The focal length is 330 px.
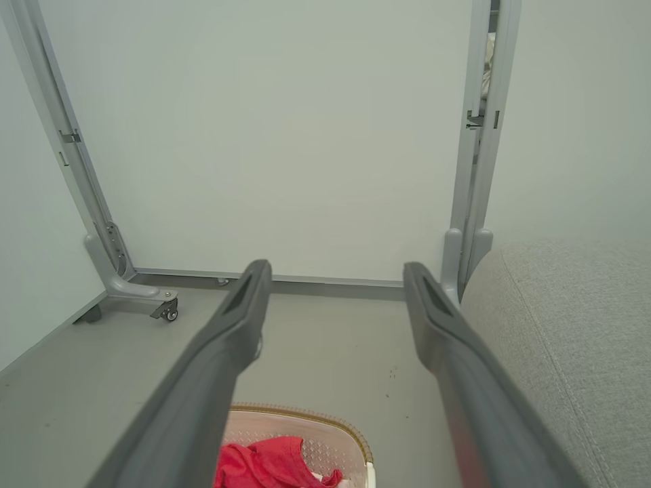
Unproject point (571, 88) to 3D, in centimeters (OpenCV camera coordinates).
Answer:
(47.1, -29.9, 62.4)

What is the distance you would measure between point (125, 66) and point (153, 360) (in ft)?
2.308

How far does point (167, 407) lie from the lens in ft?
0.207

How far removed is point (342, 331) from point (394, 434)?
0.941 ft

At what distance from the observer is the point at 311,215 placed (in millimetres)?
851

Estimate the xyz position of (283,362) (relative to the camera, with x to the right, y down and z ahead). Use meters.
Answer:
(-0.098, 0.274, 0.764)

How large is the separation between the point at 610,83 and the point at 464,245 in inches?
16.45

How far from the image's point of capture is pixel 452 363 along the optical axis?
0.244ft

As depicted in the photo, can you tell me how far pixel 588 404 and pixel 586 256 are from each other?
23.2 cm

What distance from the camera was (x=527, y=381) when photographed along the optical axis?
0.326 meters

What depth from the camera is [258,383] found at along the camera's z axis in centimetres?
71.7

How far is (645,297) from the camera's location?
34.2 centimetres

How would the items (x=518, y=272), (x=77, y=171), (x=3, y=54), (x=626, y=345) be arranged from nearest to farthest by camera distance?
(x=626, y=345)
(x=518, y=272)
(x=3, y=54)
(x=77, y=171)

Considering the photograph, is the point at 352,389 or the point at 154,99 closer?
the point at 352,389

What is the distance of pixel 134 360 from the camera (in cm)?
79.9

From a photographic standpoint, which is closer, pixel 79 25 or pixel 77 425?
pixel 77 425

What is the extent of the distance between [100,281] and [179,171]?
0.382 meters

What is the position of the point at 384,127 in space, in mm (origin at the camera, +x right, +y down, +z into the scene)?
(128, -253, 725)

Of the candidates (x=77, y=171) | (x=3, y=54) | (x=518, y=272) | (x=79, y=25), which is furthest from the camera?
(x=77, y=171)

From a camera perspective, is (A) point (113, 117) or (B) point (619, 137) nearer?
(B) point (619, 137)

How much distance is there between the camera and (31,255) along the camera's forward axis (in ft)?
2.383

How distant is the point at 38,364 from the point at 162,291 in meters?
0.338

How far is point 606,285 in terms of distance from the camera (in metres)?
0.370
